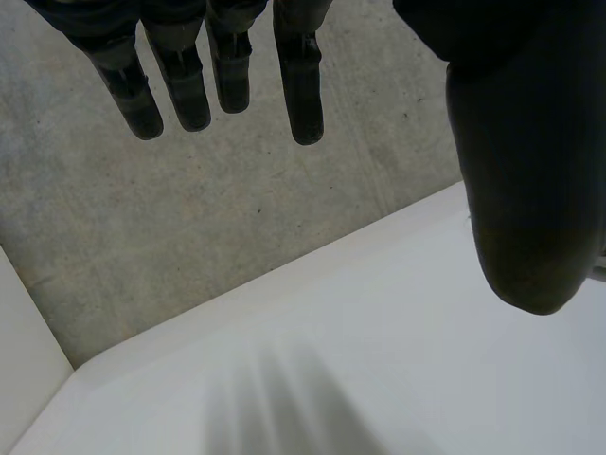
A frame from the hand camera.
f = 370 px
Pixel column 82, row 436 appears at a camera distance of 33cm.
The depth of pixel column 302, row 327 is 36cm.
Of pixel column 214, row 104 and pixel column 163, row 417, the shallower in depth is pixel column 163, row 417.
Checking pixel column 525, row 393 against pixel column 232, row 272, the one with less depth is pixel column 525, row 393.
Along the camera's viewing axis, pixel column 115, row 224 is 56cm out.
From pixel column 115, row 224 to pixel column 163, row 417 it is 35cm.
